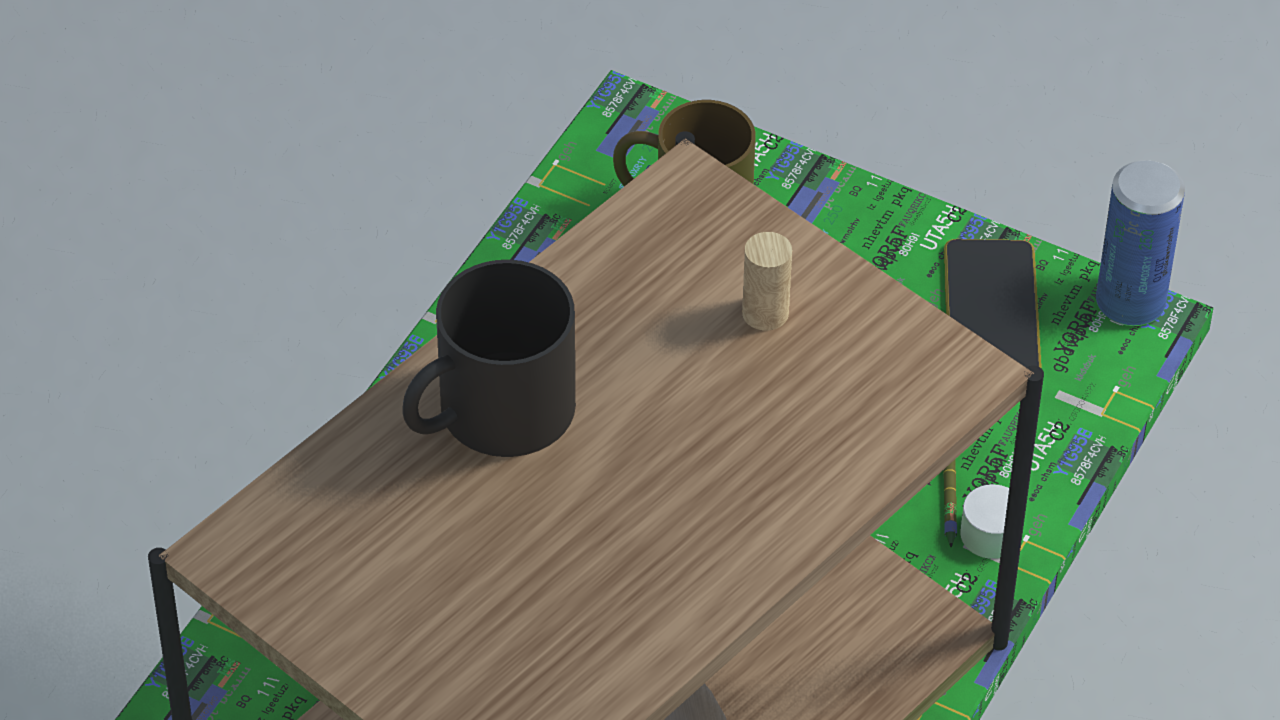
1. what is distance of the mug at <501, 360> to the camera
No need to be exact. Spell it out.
Two hundred fifty-two centimetres.
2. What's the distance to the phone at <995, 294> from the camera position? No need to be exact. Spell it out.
Two hundred ninety-four centimetres.
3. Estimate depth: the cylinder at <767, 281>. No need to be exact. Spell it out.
Two hundred fifty centimetres.
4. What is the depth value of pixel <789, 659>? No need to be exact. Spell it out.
Two hundred seventy-one centimetres.
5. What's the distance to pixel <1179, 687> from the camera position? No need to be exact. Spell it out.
Three hundred seventy-seven centimetres.
